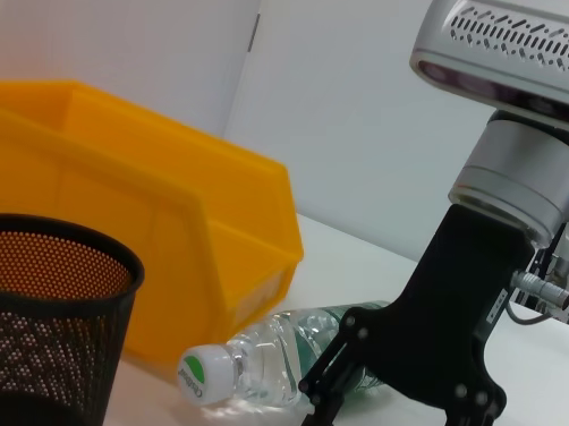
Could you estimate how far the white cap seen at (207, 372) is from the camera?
around 14.6 inches

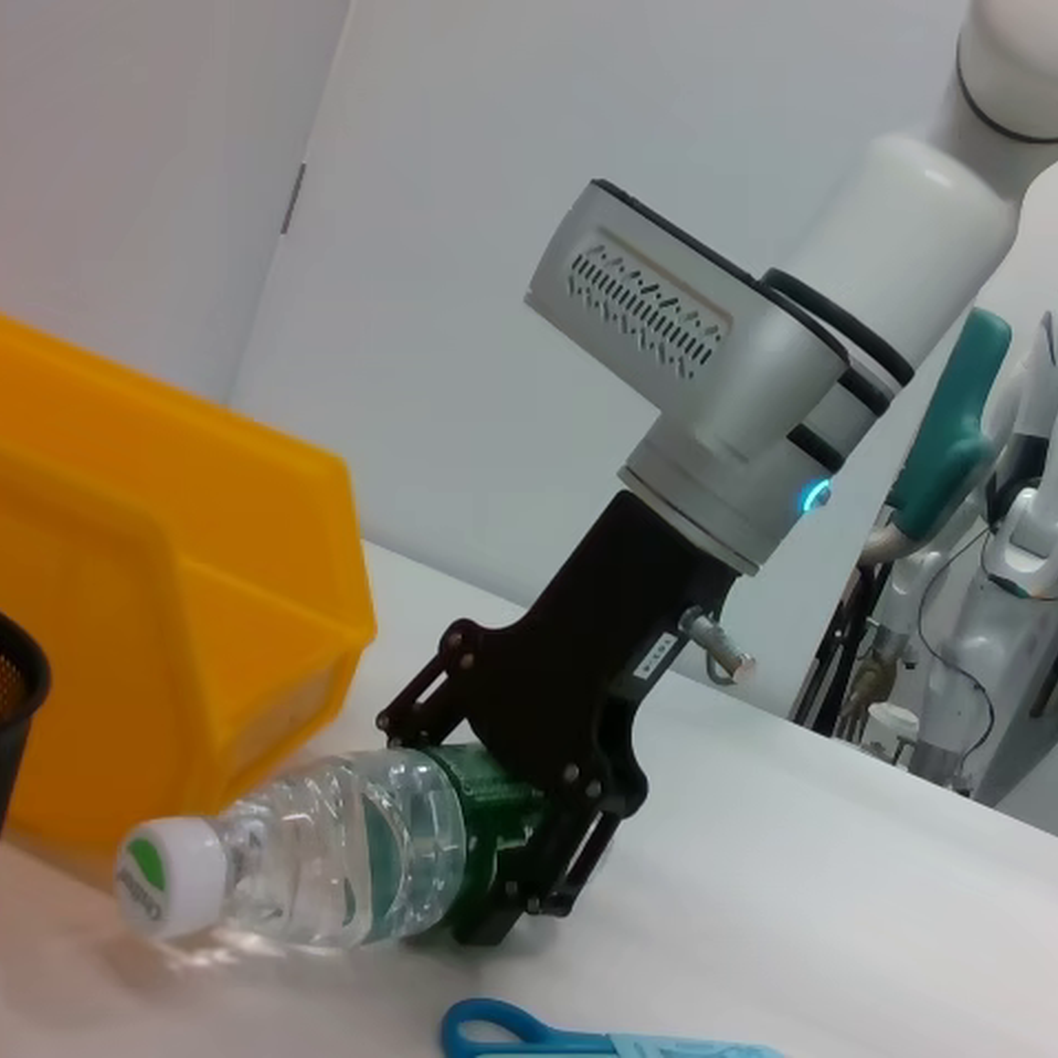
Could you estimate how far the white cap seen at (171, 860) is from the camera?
around 14.6 inches

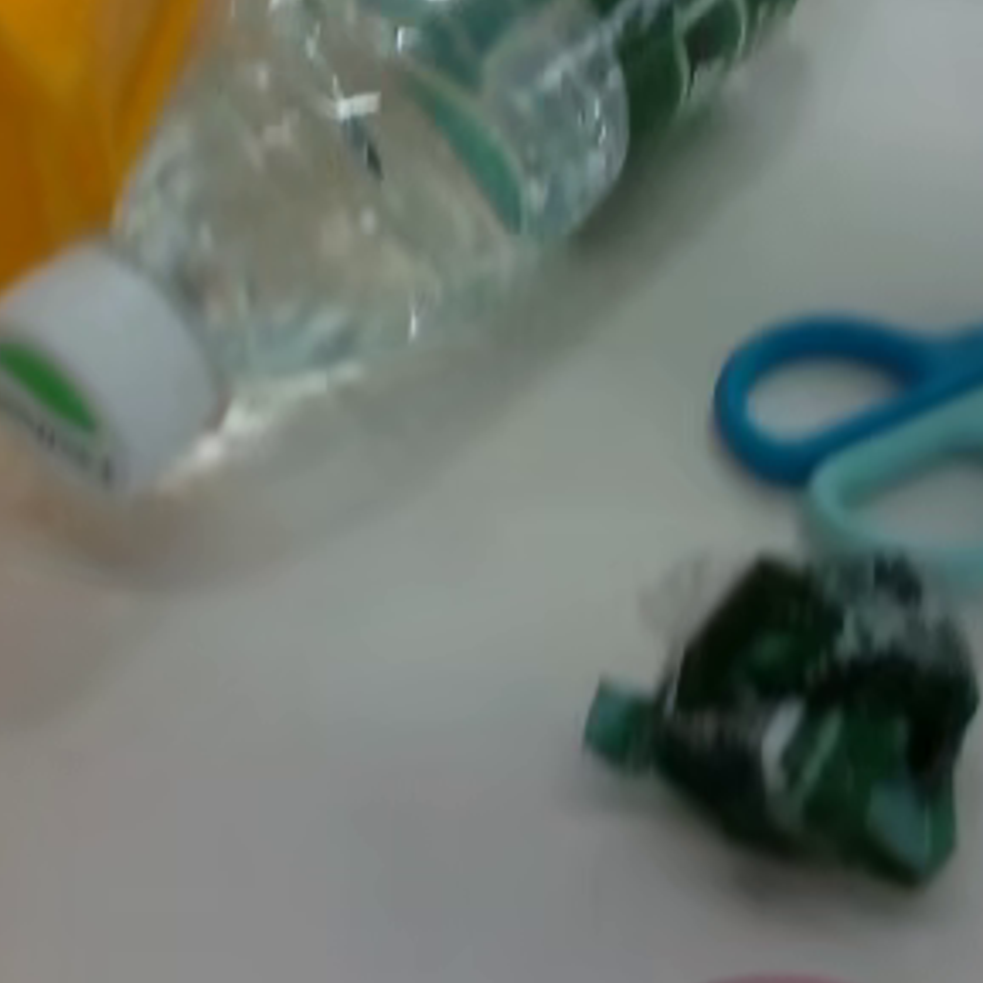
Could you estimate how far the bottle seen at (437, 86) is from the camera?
around 11.7 inches

